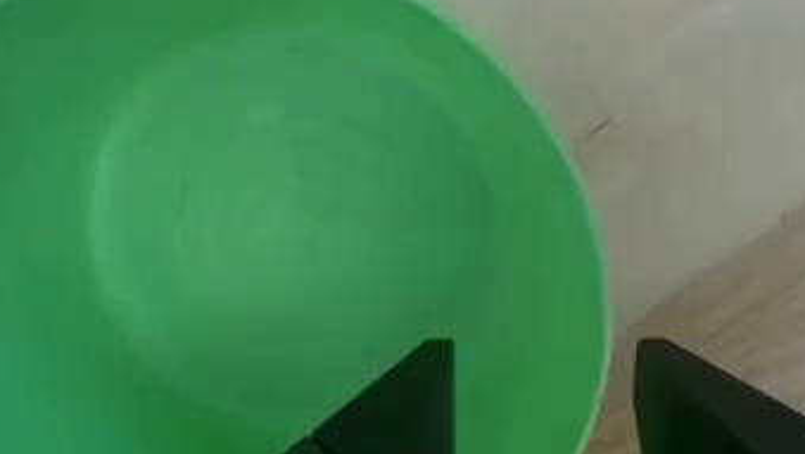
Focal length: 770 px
Depth to the plain bright green mini bowl at 229,238, please. [cm] A rough figure will do. 16cm
Whether the plain bright green mini bowl at 229,238 is to the gripper's right. no
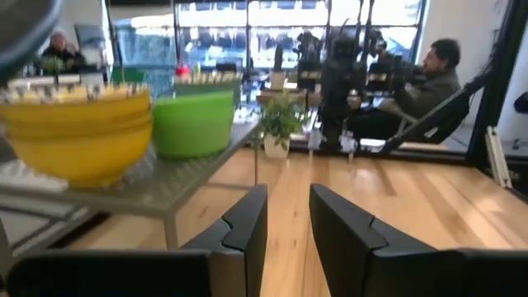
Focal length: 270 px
Depth to the yellow bowls at 78,132, please. [cm] A rough figure will do. 20cm
Whether the yellow bowls at 78,132 is to the gripper's right. no
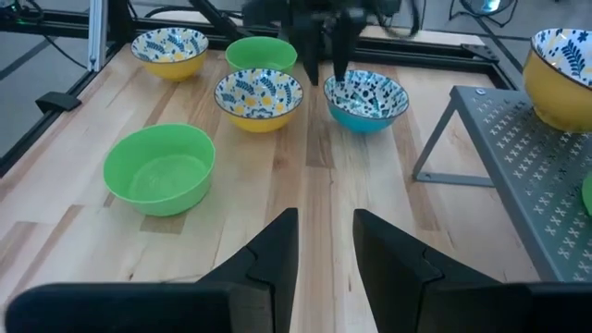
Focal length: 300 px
Depth to the green bowl at 159,166, please. [cm] A rough figure will do. 38cm
Whether the green bowl at 159,166 is to the gripper's right. no
